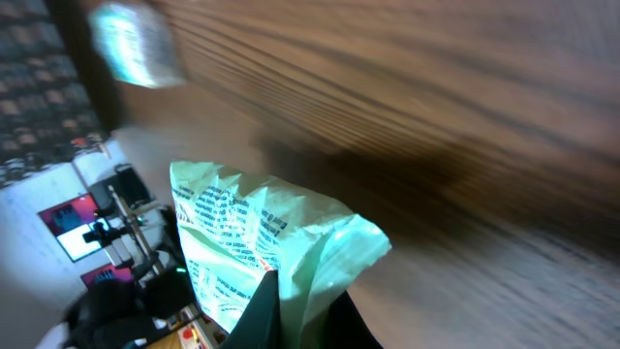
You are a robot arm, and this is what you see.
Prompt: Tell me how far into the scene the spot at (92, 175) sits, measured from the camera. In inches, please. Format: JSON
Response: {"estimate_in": 133.1}

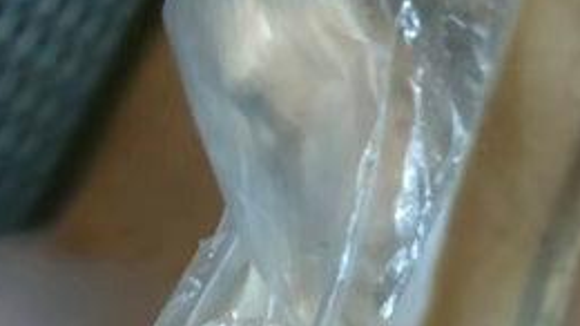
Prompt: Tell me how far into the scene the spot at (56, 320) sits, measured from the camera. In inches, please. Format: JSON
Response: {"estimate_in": 24.2}

